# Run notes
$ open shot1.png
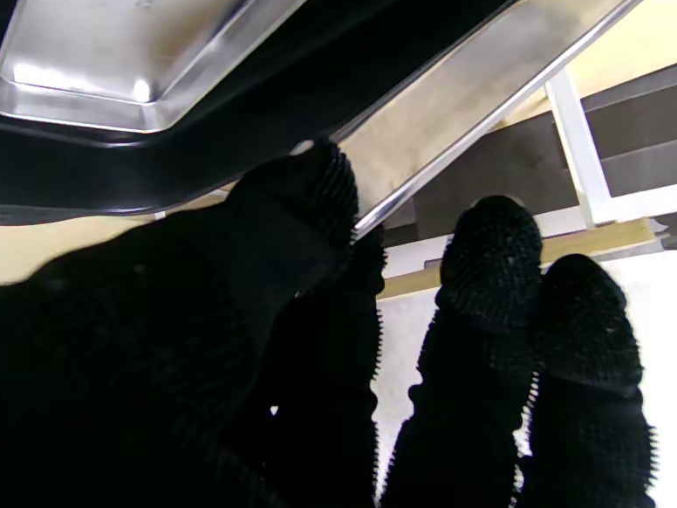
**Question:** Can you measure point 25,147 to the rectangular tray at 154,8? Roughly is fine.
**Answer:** 15 centimeters

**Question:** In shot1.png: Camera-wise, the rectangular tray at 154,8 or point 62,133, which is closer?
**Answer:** the rectangular tray at 154,8

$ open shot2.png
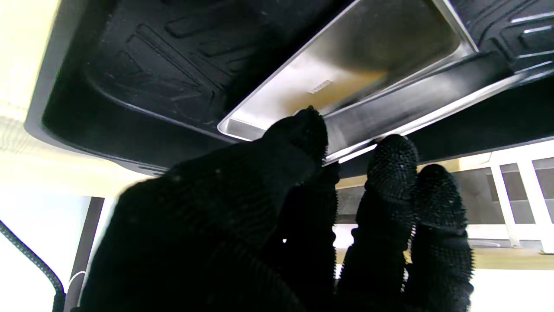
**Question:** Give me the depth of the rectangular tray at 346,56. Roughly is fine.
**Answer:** 18 centimeters

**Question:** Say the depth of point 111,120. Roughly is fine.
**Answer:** 24 centimeters

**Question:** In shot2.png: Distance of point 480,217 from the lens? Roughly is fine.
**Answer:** 43 centimeters

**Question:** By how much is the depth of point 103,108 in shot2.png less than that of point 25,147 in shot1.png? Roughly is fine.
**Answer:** 7 centimeters

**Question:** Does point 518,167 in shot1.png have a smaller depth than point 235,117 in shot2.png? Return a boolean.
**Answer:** false

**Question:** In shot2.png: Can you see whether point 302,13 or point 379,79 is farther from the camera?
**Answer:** point 379,79

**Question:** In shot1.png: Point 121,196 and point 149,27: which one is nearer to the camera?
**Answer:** point 149,27

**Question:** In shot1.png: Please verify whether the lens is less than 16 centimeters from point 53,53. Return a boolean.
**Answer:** false

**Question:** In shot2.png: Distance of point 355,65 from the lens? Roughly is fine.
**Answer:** 19 centimeters

